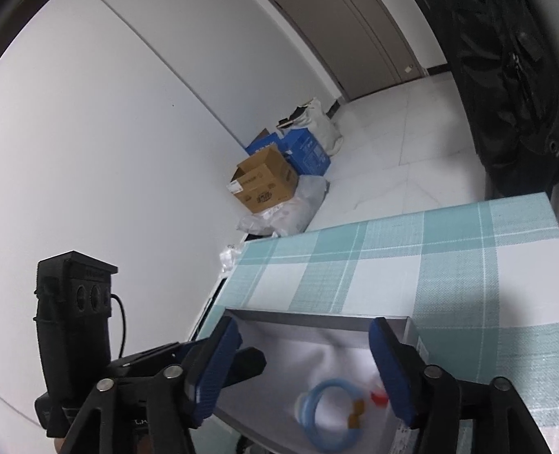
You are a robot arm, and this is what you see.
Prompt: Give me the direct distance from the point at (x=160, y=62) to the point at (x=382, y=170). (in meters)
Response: About 1.304 m

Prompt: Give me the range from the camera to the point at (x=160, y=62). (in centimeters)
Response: About 104.2 cm

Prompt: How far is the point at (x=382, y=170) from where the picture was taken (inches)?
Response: About 43.7 in

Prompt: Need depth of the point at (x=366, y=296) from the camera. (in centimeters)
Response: About 21.9 cm

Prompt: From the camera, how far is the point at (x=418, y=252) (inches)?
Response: About 8.4 in

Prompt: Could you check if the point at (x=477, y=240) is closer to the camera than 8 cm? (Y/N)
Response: N

